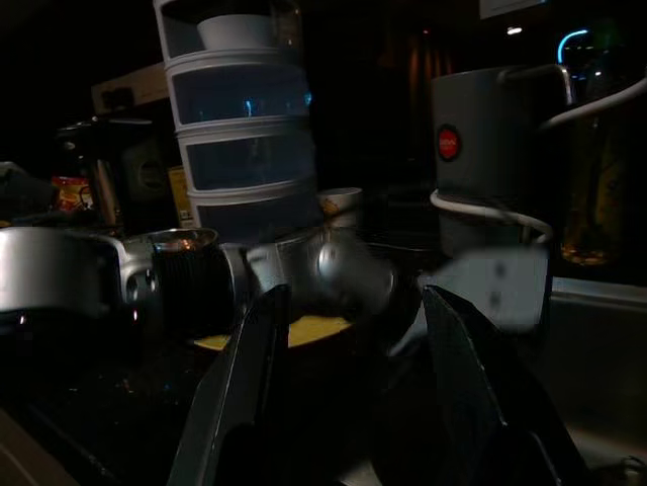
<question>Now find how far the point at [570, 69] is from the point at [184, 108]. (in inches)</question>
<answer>About 21.1 inches, straight-line.</answer>
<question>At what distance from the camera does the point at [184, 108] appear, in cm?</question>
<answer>Roughly 66.0 centimeters from the viewpoint.</answer>
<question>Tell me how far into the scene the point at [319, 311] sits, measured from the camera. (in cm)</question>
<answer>Approximately 25.5 centimeters.</answer>
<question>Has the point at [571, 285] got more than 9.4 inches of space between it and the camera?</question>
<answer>Yes</answer>
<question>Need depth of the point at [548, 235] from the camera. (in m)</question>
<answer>The depth is 0.505 meters.</answer>
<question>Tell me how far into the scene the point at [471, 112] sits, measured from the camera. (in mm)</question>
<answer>Approximately 485 millimeters.</answer>
